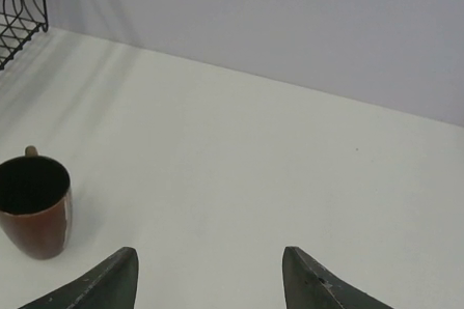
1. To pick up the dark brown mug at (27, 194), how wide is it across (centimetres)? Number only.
6.3
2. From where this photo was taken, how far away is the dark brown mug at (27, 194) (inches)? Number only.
14.5
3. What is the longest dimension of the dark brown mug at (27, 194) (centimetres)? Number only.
9.0
